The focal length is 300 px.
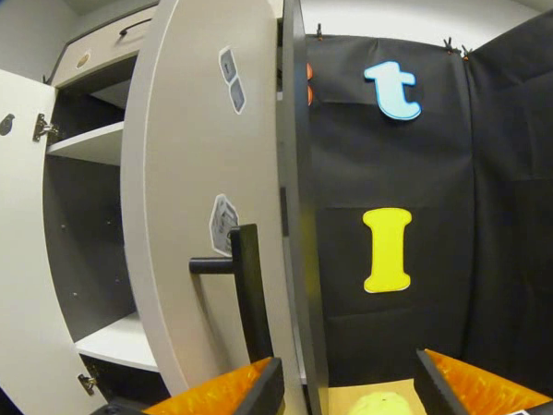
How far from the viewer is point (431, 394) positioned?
3.52 inches

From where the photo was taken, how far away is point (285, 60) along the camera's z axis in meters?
0.35

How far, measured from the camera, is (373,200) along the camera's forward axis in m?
0.92

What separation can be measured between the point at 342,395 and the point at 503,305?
0.62 metres

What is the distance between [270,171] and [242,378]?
252 millimetres

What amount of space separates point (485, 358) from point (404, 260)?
0.54 meters

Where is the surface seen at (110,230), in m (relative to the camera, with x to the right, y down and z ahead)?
(-0.441, 0.059, 0.689)

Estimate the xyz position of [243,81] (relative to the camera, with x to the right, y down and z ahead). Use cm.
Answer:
(-3.5, -12.9, 24.8)

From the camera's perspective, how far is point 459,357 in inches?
33.69

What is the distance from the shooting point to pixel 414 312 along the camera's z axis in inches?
35.11

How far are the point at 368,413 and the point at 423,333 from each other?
0.53 metres

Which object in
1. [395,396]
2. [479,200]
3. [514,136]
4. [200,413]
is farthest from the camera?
[479,200]

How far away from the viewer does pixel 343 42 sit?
0.98 metres

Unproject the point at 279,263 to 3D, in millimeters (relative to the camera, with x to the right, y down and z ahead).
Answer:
(2, 71, 326)

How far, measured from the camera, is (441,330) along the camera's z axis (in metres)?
0.87

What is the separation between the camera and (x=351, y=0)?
1061 mm

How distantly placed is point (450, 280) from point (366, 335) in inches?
14.84

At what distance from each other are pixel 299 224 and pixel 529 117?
0.85 metres

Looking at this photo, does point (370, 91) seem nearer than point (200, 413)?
No

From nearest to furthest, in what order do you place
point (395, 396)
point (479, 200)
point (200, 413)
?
point (200, 413)
point (395, 396)
point (479, 200)

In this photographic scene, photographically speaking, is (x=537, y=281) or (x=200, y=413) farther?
(x=537, y=281)

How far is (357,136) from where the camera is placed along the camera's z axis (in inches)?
36.65
